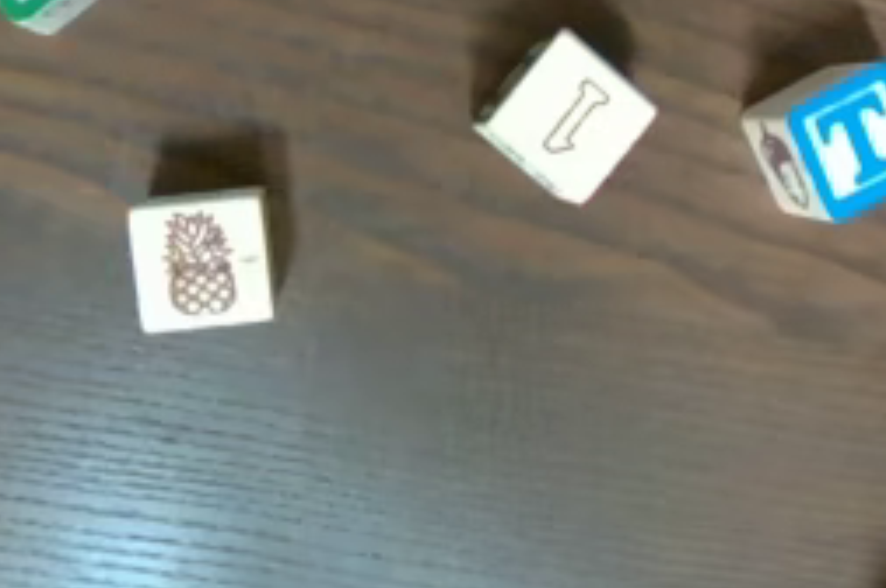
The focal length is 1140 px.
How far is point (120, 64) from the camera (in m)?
0.284
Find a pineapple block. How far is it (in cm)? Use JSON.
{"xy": [204, 229], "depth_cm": 26.1}
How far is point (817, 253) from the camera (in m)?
0.311
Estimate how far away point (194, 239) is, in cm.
26.1
